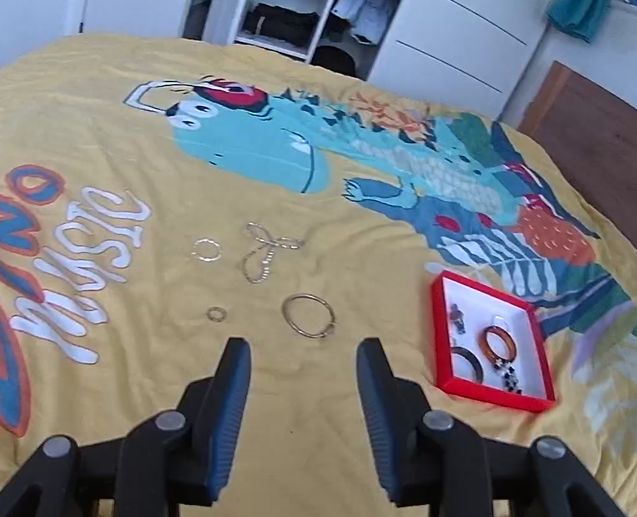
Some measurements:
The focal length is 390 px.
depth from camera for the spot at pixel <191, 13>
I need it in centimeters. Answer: I'd say 161.1 cm.
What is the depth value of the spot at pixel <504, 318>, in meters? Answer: That's 0.622 m.
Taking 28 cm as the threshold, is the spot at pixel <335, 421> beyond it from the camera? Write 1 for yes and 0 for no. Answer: 1
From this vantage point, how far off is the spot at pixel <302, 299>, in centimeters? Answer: The depth is 50.4 cm.
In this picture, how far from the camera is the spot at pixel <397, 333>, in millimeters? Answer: It's 514 mm away.
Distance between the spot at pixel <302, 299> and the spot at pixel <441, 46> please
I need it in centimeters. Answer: Estimated: 157.9 cm.
